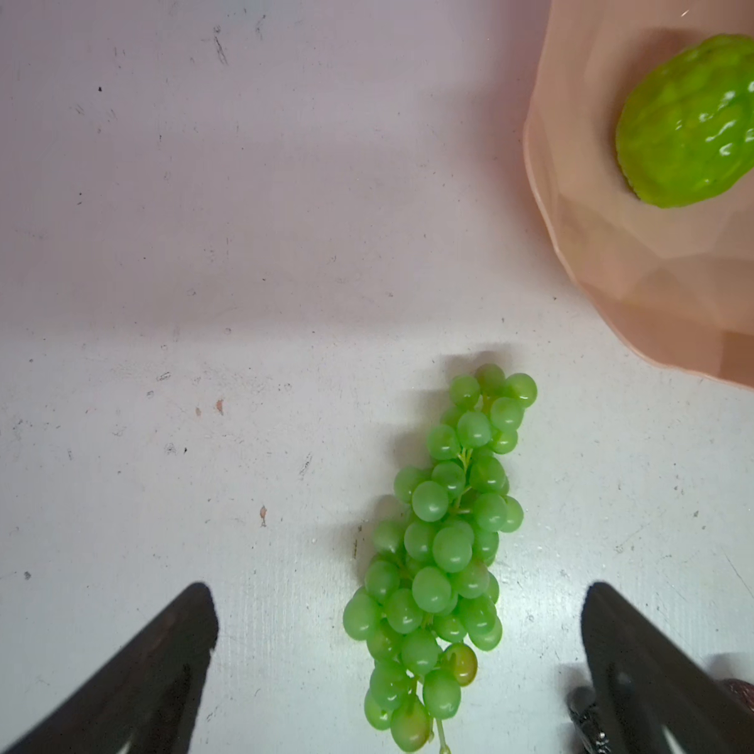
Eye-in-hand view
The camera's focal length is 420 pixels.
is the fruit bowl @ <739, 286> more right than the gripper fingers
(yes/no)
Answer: Yes
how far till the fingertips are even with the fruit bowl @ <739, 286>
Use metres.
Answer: 0.188
